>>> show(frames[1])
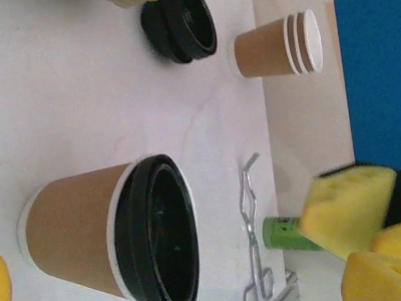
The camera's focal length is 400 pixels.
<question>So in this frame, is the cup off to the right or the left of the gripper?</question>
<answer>Left.</answer>
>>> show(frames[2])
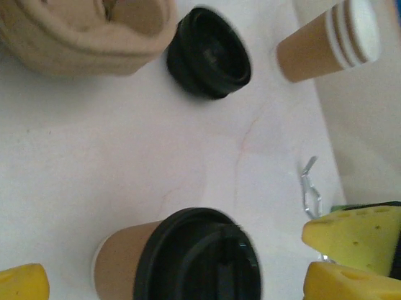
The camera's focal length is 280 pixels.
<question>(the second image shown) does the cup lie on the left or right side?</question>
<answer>Right.</answer>
